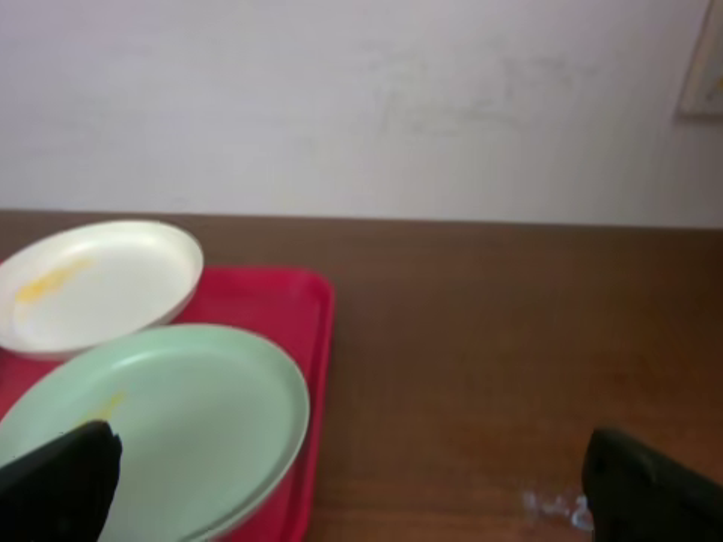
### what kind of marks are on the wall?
faint grey smudges

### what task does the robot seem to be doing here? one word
Cleaning

### Quick one: depth of the cream plate at <89, 286>, in centimeters? Number only.
45.4

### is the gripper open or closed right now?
The gripper is open.

### Is pixel <279, 458> more distant from the camera than 20 centimetres? Reply YES or NO.
YES

